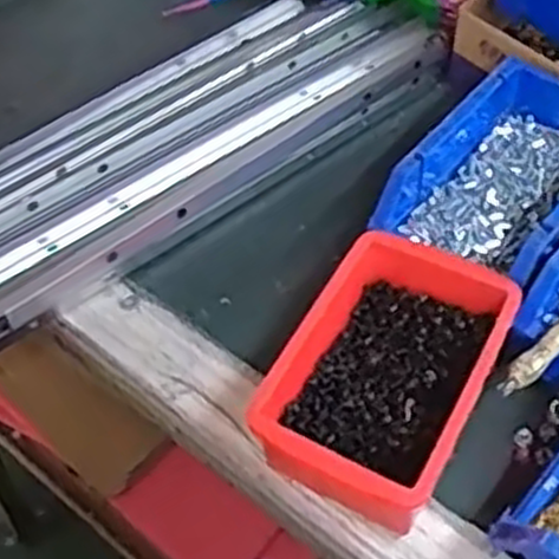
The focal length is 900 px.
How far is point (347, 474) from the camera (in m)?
0.464
